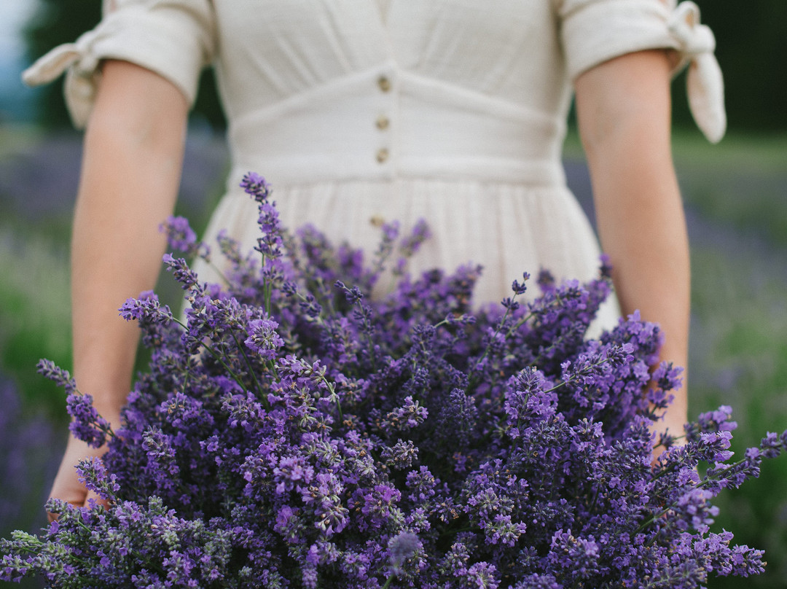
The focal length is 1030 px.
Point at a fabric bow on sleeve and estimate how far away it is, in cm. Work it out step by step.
Pixel: (74, 76)
Edge pixels: (60, 45), (84, 125)
Size in the image = sqrt((84 - 60)**2 + (125 - 45)**2) = 84 px
Real size ~ 6.8 cm
Depth = focal length * real size / size in the image = 1030 * 6.8 / 84 = 83.4 cm
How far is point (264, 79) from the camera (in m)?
0.831
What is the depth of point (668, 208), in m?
0.770
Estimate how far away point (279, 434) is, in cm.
60.9
